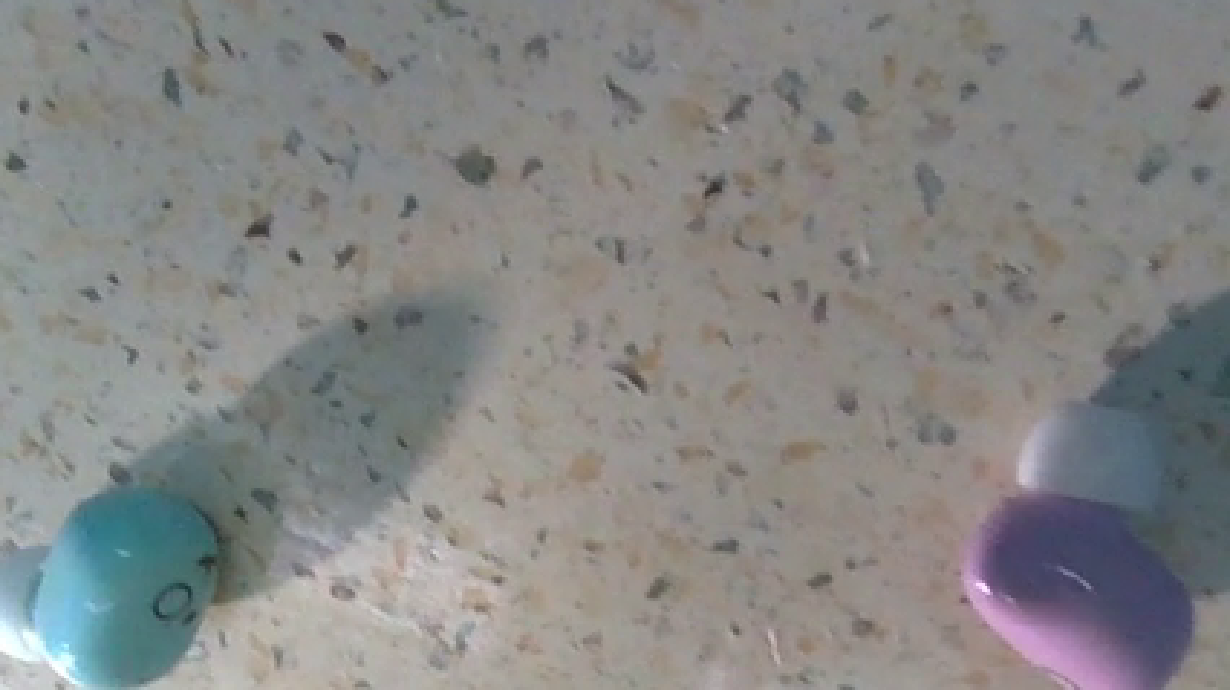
Q: Pushing the pale blue earbud seen at (111, 590) over toward the pink-purple earbud seen at (1081, 593): right or left, camera view?
[A] right
[B] left
A: A
Q: In a left-right mirrored copy of this photo, which side shows the pink-purple earbud seen at (1081, 593), left or right?
[A] left
[B] right
A: A
Q: Would panning the wrist camera slightly right bring the pale blue earbud seen at (111, 590) nearer the image centre?
[A] yes
[B] no
A: B
